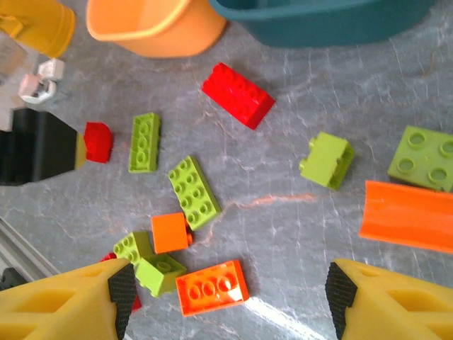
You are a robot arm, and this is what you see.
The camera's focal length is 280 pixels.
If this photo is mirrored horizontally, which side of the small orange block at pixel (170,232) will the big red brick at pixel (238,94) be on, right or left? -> left
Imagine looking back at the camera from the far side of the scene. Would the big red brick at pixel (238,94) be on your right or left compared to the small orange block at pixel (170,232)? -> left
